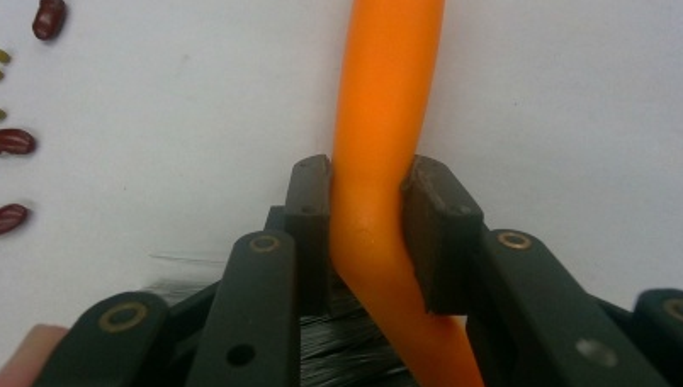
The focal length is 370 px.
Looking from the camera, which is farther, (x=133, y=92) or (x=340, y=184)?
(x=133, y=92)

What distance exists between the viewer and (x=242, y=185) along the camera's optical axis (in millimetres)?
112

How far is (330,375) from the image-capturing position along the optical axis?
0.09 meters

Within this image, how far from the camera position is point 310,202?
7.5 centimetres

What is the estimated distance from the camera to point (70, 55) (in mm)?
120

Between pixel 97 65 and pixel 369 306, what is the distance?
0.12 meters

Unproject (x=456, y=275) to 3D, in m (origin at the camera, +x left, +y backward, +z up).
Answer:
(-0.023, -0.074, -0.016)

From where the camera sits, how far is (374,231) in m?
0.08

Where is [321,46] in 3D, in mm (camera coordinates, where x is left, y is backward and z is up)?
(6, -118, 47)

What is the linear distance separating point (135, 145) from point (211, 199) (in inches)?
1.21

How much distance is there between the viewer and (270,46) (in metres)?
0.12

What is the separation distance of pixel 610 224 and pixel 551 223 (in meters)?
0.02

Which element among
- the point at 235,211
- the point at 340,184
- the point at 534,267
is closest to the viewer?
the point at 534,267

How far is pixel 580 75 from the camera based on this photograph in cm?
11.4

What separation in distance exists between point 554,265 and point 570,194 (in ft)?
0.18

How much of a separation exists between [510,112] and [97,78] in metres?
0.13

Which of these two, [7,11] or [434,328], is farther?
[7,11]

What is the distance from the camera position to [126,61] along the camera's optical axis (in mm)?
119

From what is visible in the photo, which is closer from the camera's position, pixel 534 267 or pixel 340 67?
pixel 534 267

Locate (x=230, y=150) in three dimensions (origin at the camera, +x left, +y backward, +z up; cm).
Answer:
(3.4, -11.4, 1.3)

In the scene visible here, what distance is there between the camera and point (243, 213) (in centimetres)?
11.0

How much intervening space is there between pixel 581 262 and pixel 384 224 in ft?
0.21

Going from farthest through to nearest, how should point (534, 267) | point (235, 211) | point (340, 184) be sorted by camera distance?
point (235, 211) → point (340, 184) → point (534, 267)
